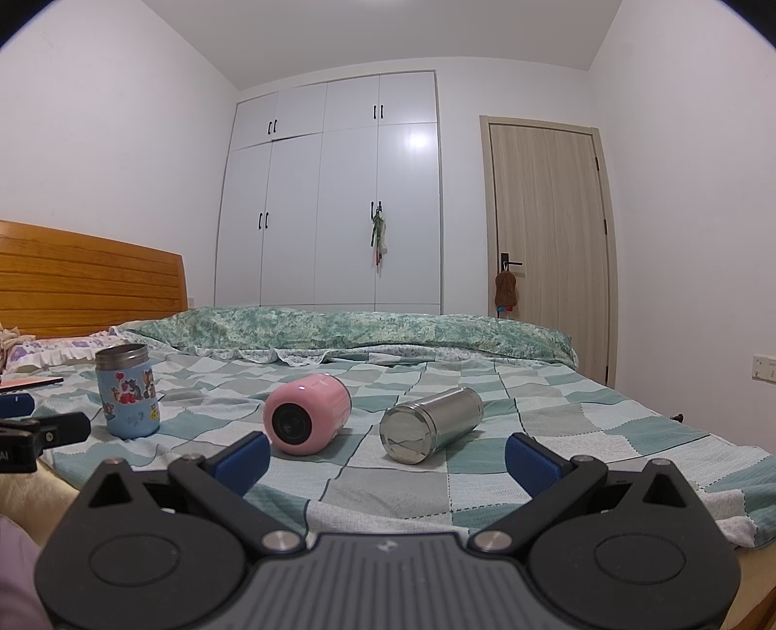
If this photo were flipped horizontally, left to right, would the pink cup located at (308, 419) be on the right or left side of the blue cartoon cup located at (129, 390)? left
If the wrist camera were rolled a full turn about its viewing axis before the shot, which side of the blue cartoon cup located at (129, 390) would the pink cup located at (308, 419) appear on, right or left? right
